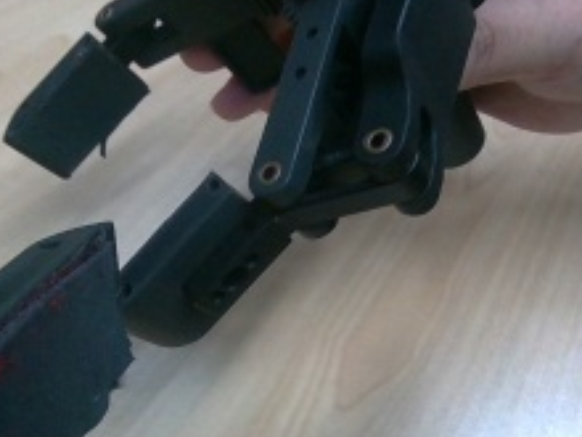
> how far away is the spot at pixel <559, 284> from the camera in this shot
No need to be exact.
I'd say 0.23 m.
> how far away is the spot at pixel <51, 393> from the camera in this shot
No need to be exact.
I'd say 0.07 m.
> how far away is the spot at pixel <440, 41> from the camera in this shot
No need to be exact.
I'd say 0.12 m.
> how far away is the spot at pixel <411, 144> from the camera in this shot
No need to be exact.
I'd say 0.10 m.
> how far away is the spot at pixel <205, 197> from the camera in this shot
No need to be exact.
I'd say 0.11 m.
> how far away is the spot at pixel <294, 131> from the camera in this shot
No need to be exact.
I'd say 0.11 m.
